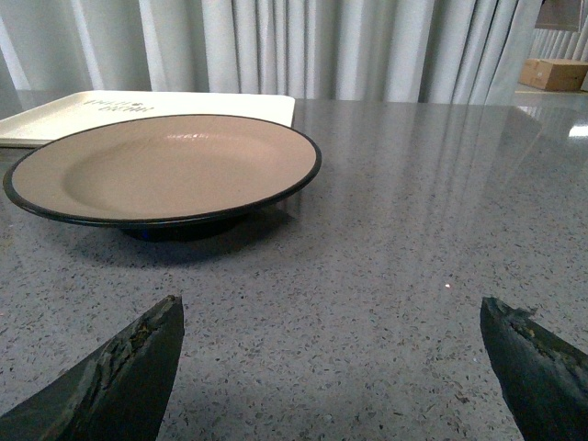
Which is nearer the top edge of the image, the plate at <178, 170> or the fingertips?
The plate at <178, 170>
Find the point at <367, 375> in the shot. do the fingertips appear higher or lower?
Higher
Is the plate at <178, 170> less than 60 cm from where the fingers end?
Yes
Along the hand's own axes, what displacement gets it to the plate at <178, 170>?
Left 11.2 cm; down 5.1 cm; forward 23.0 cm
